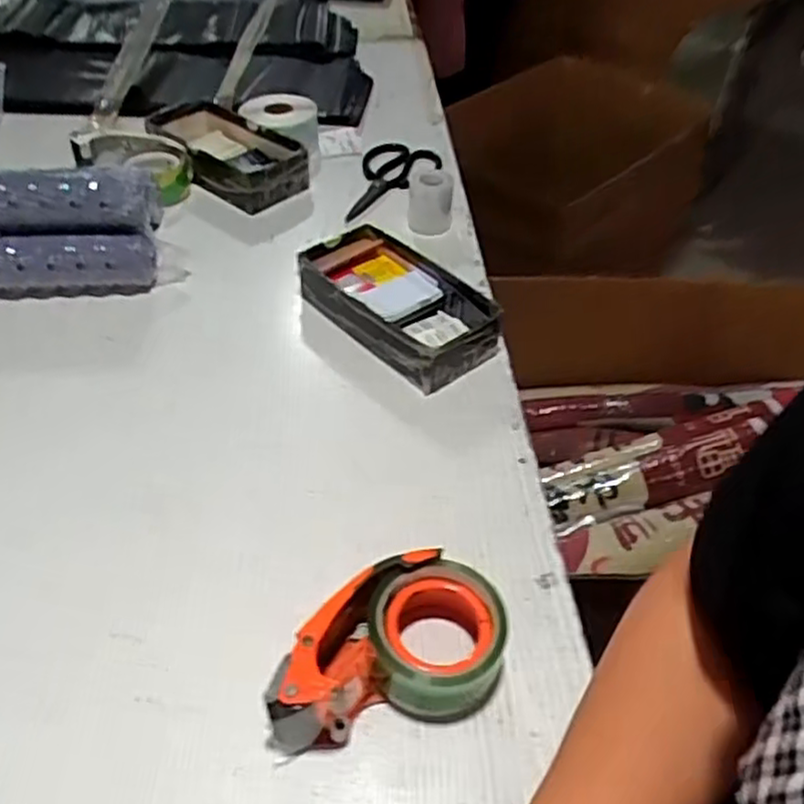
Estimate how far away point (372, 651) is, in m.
0.465
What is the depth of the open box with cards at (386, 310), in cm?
77.2
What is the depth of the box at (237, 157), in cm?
97.2
